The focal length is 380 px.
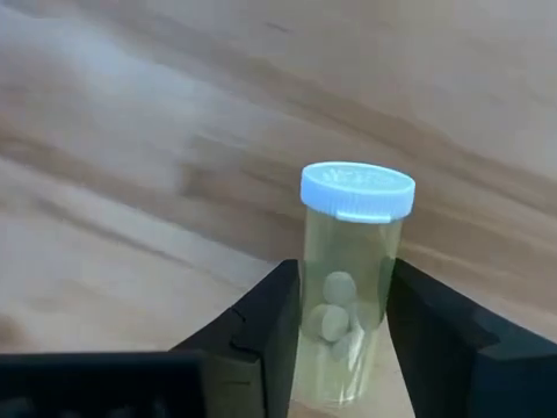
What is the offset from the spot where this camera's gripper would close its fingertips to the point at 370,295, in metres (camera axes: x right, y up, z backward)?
(0.003, -0.003, 0.014)

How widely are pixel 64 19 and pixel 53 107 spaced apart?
0.03m

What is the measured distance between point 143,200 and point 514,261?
115 mm

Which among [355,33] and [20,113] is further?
[20,113]

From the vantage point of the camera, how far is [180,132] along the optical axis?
11.5 centimetres

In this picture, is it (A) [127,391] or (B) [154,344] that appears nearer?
(A) [127,391]

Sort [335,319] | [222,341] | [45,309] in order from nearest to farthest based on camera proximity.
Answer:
[222,341] < [335,319] < [45,309]

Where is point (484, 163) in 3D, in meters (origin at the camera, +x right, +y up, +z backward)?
(0.058, 0.013, -0.101)

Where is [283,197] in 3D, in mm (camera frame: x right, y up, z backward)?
(2, 3, -114)

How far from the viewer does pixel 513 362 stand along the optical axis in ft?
0.15

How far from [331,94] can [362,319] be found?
6.1 cm

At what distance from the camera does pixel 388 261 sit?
93mm

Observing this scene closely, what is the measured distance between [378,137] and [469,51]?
1.26 inches

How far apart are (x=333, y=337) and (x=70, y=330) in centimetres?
9.9

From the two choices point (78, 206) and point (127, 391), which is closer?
point (127, 391)

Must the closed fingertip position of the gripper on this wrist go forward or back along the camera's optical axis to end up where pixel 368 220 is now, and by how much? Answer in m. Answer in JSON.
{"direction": "back", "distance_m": 0.023}

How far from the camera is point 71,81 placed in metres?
0.12

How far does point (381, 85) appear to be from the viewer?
10.1 cm

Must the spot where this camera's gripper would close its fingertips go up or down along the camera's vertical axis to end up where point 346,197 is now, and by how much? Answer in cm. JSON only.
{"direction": "up", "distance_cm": 2.1}

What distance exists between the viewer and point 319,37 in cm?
10.1

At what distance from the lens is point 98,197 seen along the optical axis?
0.409ft

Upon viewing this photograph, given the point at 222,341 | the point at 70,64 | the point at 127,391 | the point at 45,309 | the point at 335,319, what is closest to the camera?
the point at 127,391

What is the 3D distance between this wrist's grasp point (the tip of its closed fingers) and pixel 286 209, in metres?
0.03

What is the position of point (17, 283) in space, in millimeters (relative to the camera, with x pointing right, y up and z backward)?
(-91, -26, -139)

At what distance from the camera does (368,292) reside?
9.3cm

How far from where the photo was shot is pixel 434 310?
70 millimetres

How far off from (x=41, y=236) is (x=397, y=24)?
0.13 m
